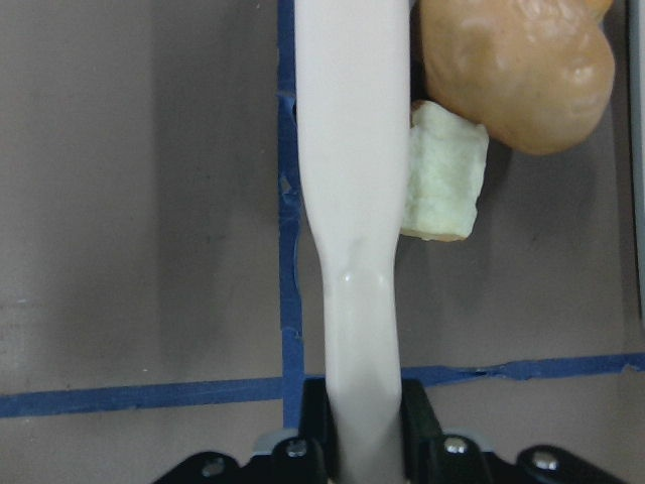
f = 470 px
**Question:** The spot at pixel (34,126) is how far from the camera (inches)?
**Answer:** ~7.8 in

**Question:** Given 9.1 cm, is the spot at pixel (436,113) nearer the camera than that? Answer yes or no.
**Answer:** no

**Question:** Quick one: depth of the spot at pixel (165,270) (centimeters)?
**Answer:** ~20.6 cm

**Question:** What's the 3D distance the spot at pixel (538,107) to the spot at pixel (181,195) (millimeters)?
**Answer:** ~151 mm

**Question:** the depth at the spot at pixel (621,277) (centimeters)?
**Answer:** ~24.4 cm

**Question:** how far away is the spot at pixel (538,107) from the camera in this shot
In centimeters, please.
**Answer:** ~17.8 cm

